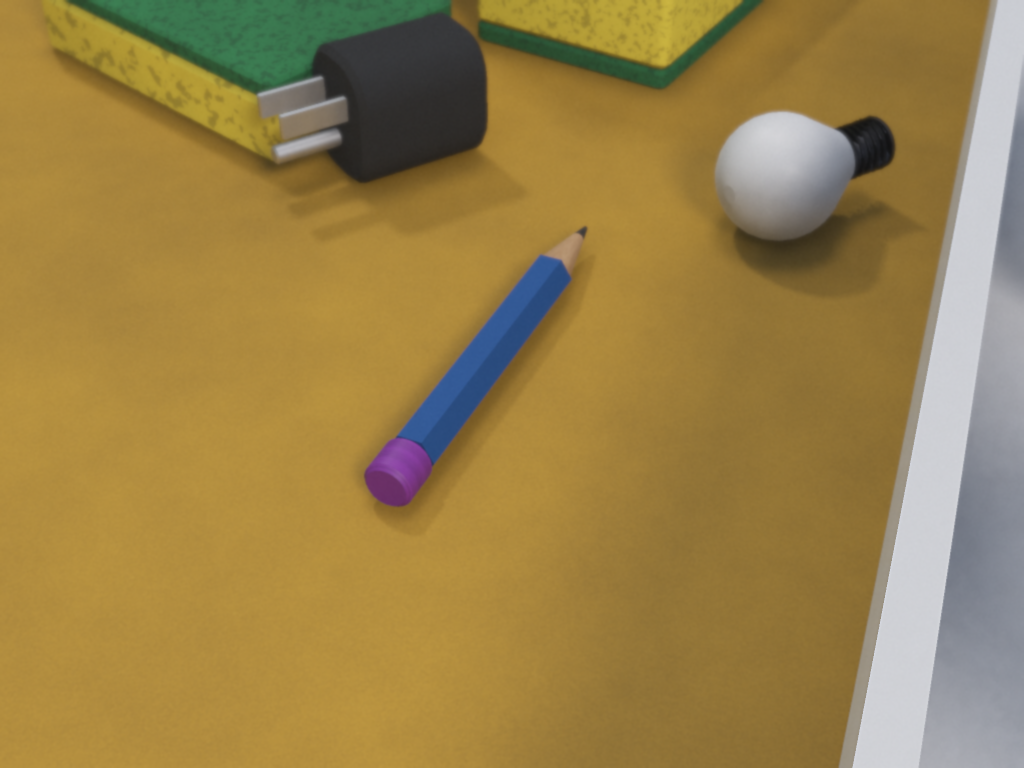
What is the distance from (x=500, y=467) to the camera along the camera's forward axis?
29.9 centimetres

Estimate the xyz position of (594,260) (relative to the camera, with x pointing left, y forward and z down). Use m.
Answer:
(-0.020, 0.357, -0.030)

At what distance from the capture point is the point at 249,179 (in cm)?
38.7

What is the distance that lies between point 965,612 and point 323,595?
0.384ft

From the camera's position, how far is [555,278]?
1.104 ft

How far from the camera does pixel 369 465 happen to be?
0.29m

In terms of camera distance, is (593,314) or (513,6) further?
(513,6)

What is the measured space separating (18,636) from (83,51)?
0.22 m

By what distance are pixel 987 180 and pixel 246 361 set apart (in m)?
0.16

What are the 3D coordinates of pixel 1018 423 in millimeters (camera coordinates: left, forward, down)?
(-106, 305, 8)

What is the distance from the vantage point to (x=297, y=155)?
0.37 metres

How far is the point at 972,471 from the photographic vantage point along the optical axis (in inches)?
11.57

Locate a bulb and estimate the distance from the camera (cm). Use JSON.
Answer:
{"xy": [795, 170], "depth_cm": 34.2}

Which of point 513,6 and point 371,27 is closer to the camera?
point 371,27

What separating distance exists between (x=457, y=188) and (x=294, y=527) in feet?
0.42

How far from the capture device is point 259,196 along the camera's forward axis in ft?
1.25

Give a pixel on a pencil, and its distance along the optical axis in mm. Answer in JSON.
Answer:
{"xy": [470, 378], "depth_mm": 306}

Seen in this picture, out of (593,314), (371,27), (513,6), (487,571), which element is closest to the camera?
(487,571)

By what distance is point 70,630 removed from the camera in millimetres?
266
